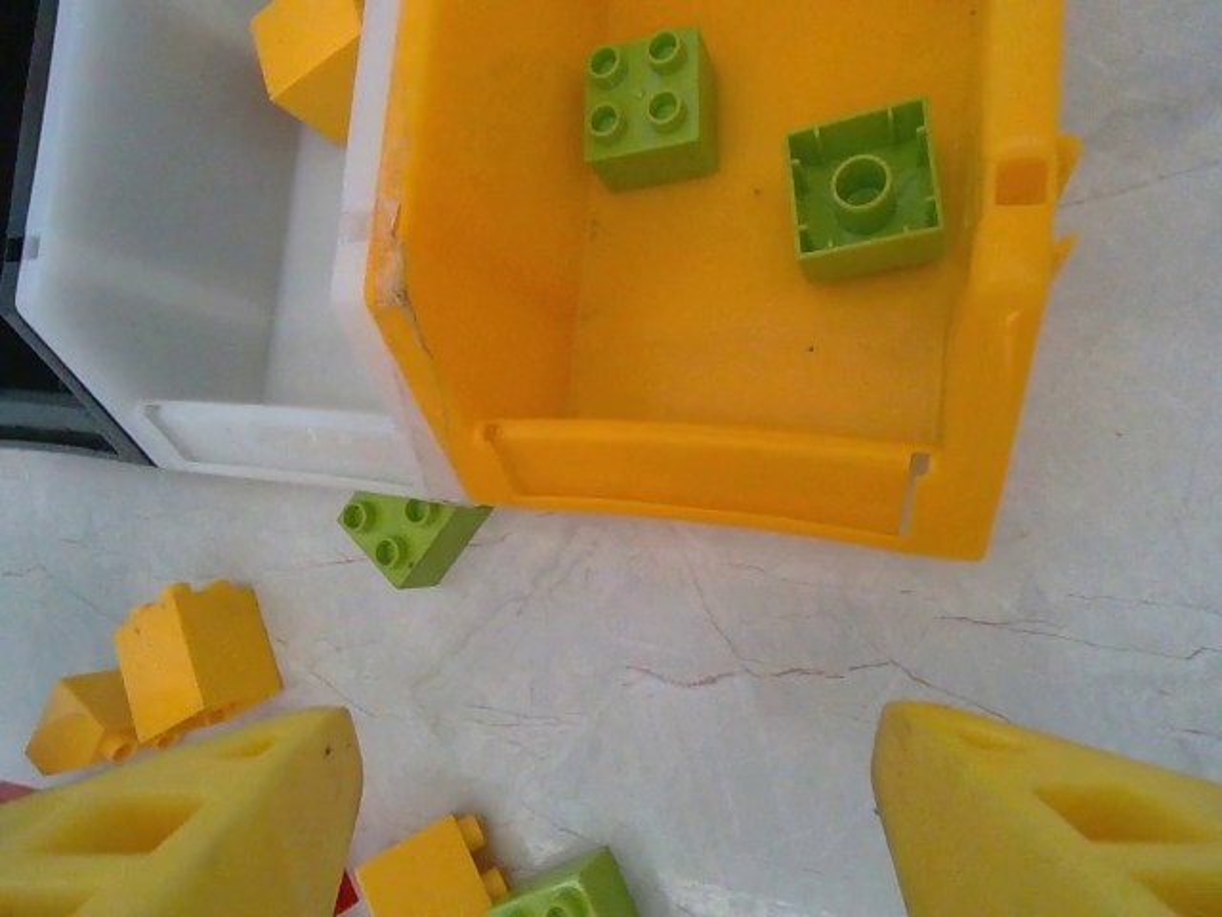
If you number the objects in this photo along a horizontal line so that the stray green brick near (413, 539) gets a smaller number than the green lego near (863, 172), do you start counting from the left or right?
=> left
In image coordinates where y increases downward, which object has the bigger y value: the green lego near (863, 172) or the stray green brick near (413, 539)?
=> the stray green brick
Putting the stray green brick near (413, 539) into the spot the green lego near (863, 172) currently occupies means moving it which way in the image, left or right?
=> right
